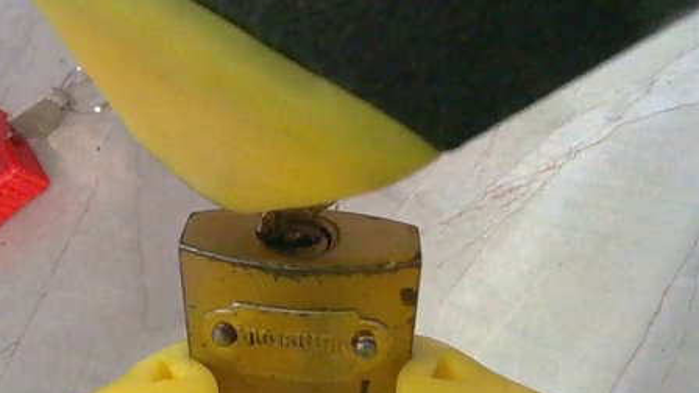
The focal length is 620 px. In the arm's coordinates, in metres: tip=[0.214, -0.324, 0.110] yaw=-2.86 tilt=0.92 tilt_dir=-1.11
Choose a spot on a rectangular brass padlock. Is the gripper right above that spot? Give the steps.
Rectangular brass padlock: at (300, 314)
Going straight down, the gripper lands at: (308, 383)
Gap right in the image ~ 0.005 m
Gap up in the image ~ 0.006 m
Image right, in the arm's axes = (cos(yaw), sin(yaw)) = (cos(-2.86), sin(-2.86)) = (-0.961, -0.278)
Image up, in the arm's axes = (-sin(yaw), cos(yaw)) = (0.278, -0.961)
Move = gap right * image right + gap up * image up = 0.005 * (-0.961, -0.278) + 0.006 * (0.278, -0.961) = (-0.003, -0.007) m
Target = tip + move = (0.214, -0.324) + (-0.003, -0.007) = (0.211, -0.331) m
Distance to move = sqrt((-0.003)**2 + (-0.007)**2) = 0.008 m
Lined up (within 0.02 m)? 0.008 < 0.02, so yes
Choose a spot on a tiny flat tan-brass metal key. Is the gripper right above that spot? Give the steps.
Tiny flat tan-brass metal key: at (293, 228)
Going straight down, the gripper lands at: (308, 383)
Gap right in the image ~ 0.004 m
Gap up in the image ~ 0.015 m
Image right, in the arm's axes = (cos(yaw), sin(yaw)) = (cos(-2.86), sin(-2.86)) = (-0.961, -0.278)
Image up, in the arm's axes = (-sin(yaw), cos(yaw)) = (0.278, -0.961)
Move = gap right * image right + gap up * image up = 0.004 * (-0.961, -0.278) + 0.015 * (0.278, -0.961) = (0.000, -0.016) m
Target = tip + move = (0.214, -0.324) + (0.000, -0.016) = (0.214, -0.340) m
Distance to move = sqrt(0.000**2 + (-0.016)**2) = 0.016 m
Lined up (within 0.02 m)? 0.016 < 0.02, so yes
